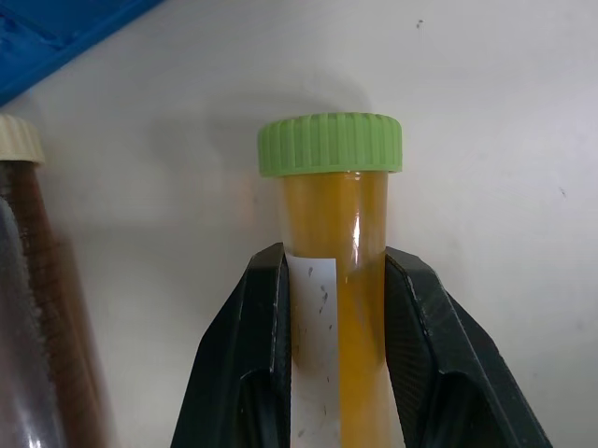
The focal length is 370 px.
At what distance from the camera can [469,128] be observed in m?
0.100

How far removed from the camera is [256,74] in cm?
10.3

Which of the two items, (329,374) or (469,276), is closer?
(329,374)

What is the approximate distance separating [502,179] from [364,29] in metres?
0.056

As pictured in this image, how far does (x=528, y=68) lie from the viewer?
9.8cm

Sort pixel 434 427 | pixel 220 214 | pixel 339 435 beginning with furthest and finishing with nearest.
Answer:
1. pixel 220 214
2. pixel 339 435
3. pixel 434 427

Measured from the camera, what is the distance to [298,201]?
8.1 centimetres

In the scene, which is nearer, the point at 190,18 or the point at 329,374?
the point at 329,374

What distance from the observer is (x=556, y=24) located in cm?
9.6

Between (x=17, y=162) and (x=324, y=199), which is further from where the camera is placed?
(x=17, y=162)

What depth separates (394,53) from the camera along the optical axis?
10.0 cm

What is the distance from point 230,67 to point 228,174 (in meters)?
0.030

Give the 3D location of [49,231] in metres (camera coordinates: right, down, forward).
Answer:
(-0.075, 0.002, 0.110)

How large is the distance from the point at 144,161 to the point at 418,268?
0.082 metres

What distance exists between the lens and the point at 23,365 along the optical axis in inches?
3.86

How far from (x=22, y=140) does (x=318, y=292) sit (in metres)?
0.094

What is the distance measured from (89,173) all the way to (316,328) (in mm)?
83

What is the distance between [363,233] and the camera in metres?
0.080

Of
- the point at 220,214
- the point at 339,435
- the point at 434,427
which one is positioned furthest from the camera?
the point at 220,214

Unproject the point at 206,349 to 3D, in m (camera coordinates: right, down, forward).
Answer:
(-0.016, 0.022, 0.064)

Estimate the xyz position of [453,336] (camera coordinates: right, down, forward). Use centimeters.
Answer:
(2.7, 1.9, 6.3)

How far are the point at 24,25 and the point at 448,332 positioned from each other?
0.388ft

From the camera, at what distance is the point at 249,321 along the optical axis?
66 mm
